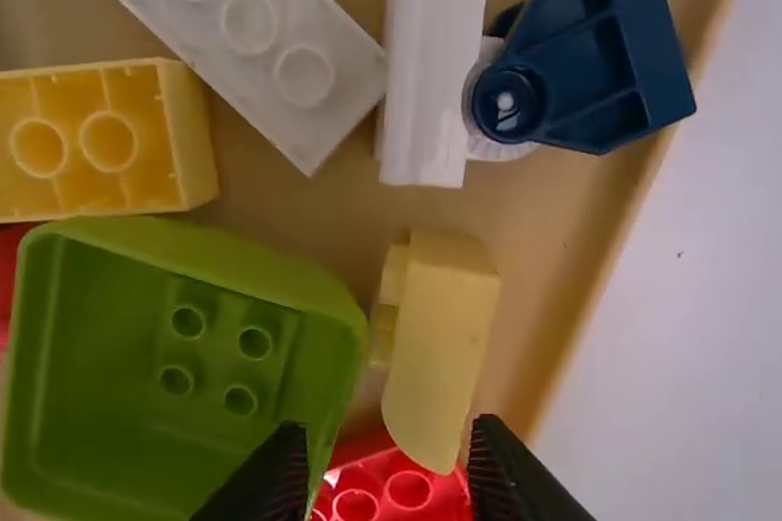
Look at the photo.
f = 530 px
Were this image turned on its side counterclockwise, would the green tub-shaped block @ (150, 374) be shown below or above the pale yellow block @ (442, 332)?

below

Looking from the camera, where would a wedge on the pale yellow block @ (442, 332) stop it from drifting sideways into the green tub-shaped block @ (150, 374), right or left?

left

